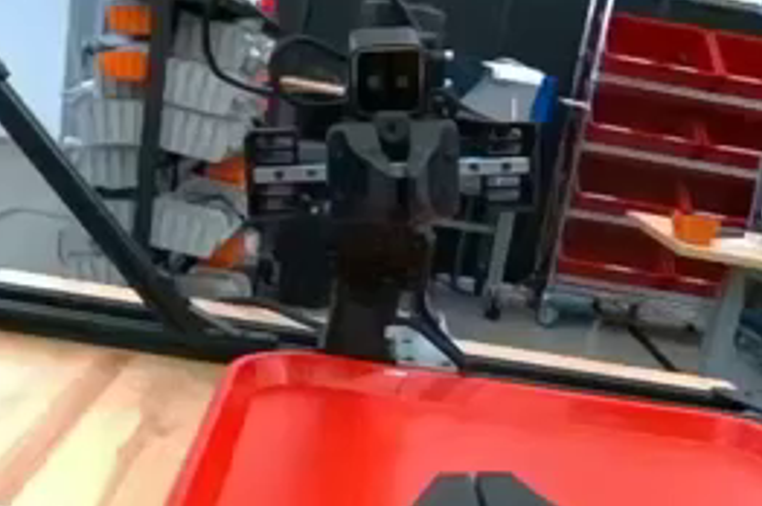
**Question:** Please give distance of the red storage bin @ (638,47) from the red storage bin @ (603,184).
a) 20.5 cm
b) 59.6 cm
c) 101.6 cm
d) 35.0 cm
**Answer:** b

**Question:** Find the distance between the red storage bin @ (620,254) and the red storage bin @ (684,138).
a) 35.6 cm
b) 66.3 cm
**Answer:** b

